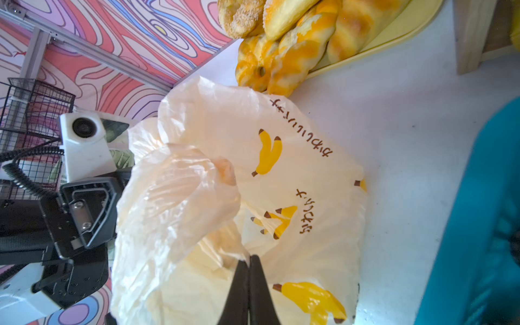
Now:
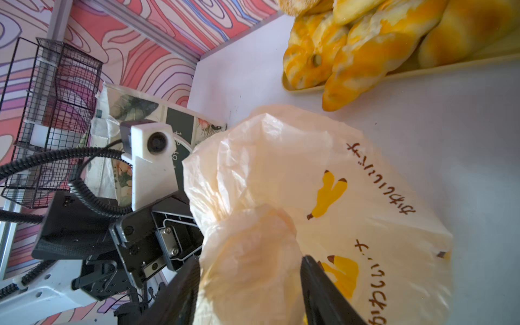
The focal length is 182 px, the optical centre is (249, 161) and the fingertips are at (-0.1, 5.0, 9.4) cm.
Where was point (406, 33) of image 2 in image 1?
[313, 39]
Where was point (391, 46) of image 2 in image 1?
[304, 50]
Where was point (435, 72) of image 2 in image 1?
[339, 66]
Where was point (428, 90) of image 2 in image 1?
[339, 80]
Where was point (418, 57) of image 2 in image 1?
[327, 56]
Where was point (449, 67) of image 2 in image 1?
[346, 61]
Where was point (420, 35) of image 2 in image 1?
[325, 41]
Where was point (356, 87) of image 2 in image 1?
[287, 85]
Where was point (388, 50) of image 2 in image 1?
[303, 53]
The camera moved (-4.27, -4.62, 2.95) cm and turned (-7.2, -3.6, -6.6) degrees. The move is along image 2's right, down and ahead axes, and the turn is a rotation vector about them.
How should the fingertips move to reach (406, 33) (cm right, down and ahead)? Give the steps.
Match in image 1: (313, 39)
Lens distortion: small
Without the rotation = (313, 39) rotated by (7.2, 3.6, 6.6) degrees = (350, 9)
Parallax in x = 350 - 406 = -56 px
Pixels from centre = 350 - 249 = 101 px
Depth = (focal length * move right - pixels from centre * move ahead) / parallax = (182 * (-4.27) - 101 * 2.95) / (-56) = (-777.14 - 297.95) / (-56) = -1075.09 / (-56) = 19.2 cm
Right of the camera ~ 16.6 cm
Down from the camera ~ -12.7 cm
From the fingertips = (right, down, depth) - fingertips = (16.6, -12.7, 19.2) - (-0.1, 5.0, 9.4) = (16.7, -17.7, 9.8) cm
Would the fingertips close on that exact spot? no
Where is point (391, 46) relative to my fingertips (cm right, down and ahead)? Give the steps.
Match in image 1: (304, 50)
Lens distortion: small
Without the rotation = (304, 50) rotated by (7.2, 3.6, 6.6) degrees = (338, 21)
Parallax in x = 338 - 391 = -53 px
Pixels from centre = 338 - 249 = 89 px
Depth = (focal length * move right - pixels from centre * move ahead) / parallax = (182 * (-4.27) - 89 * 2.95) / (-53) = (-777.14 - 262.55) / (-53) = -1039.69 / (-53) = 19.6 cm
Right of the camera ~ 15.4 cm
Down from the camera ~ -11.7 cm
From the fingertips = (right, down, depth) - fingertips = (15.4, -11.7, 19.6) - (-0.1, 5.0, 9.4) = (15.5, -16.7, 10.2) cm
Would the fingertips close on that exact spot? no
